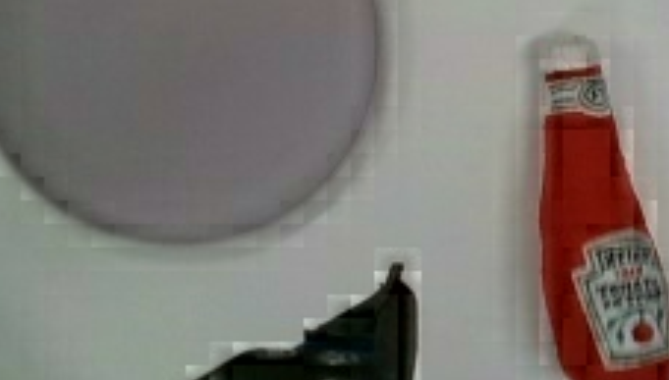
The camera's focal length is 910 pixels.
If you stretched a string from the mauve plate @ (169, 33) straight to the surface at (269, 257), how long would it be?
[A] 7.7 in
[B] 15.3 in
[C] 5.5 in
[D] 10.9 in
C
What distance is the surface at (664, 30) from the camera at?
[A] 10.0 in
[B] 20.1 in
B
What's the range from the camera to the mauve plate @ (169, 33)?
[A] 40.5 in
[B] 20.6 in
B
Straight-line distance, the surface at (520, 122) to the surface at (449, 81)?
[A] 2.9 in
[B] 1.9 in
B
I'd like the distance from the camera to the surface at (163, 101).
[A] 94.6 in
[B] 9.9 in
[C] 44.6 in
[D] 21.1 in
D
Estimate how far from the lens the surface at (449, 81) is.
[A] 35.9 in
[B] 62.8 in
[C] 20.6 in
C
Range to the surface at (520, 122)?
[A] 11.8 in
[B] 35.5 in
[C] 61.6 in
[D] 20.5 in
D
